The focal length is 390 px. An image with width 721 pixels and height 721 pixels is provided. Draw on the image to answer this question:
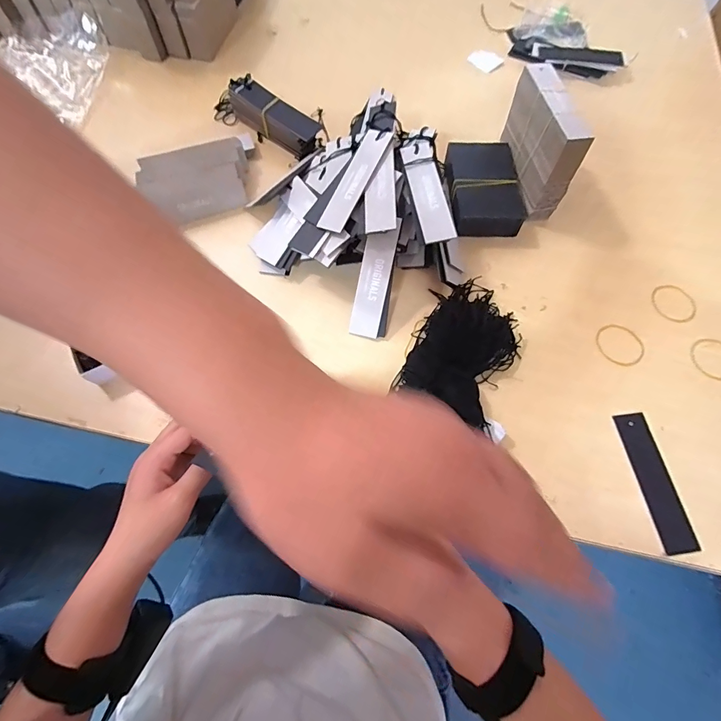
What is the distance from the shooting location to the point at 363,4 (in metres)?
0.68

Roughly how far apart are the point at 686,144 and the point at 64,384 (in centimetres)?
84.4

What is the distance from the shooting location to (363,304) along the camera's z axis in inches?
16.35

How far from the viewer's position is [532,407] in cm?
39.5

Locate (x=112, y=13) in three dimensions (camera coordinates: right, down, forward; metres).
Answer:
(-0.354, -0.494, 0.554)

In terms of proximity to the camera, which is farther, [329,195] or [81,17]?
[81,17]

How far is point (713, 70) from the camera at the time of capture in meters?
0.62

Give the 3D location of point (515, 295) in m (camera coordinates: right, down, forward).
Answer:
(0.177, -0.074, 0.444)

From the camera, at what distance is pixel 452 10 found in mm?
677

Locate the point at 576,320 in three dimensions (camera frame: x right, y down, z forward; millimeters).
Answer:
(241, -44, 433)

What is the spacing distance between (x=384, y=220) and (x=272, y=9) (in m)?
0.55

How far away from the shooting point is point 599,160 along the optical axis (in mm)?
526

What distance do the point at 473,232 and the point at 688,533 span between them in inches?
14.16

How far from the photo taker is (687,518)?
0.35m

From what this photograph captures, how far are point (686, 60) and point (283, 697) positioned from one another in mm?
1032

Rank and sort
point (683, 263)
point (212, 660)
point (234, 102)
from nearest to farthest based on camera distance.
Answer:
point (212, 660), point (683, 263), point (234, 102)

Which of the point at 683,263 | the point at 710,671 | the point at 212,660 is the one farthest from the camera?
the point at 710,671

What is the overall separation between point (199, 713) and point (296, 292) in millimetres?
414

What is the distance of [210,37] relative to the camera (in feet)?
1.95

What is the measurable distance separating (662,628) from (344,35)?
1392 mm

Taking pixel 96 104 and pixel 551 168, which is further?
pixel 96 104

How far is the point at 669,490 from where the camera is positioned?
0.36 m
